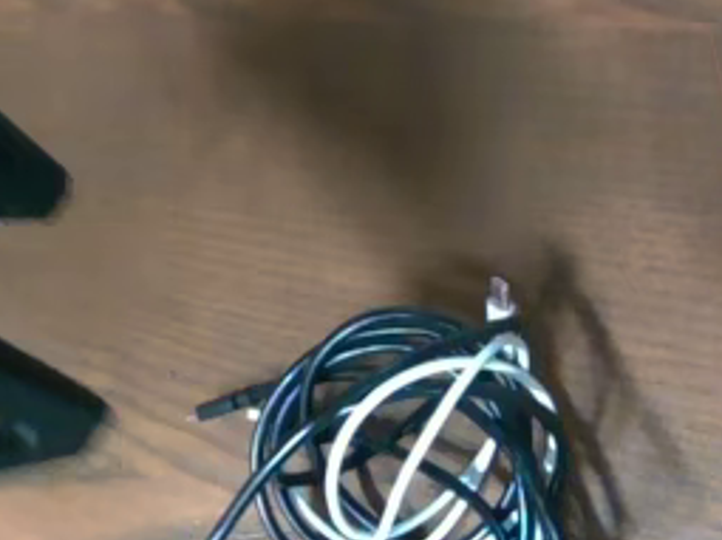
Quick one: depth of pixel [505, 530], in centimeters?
25.8 cm
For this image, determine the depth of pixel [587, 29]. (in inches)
11.9 in
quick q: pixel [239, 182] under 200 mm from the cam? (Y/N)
N
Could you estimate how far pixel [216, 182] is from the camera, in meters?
0.346 m
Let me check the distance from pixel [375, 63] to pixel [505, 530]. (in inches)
6.6 in
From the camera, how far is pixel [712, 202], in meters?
0.272 m
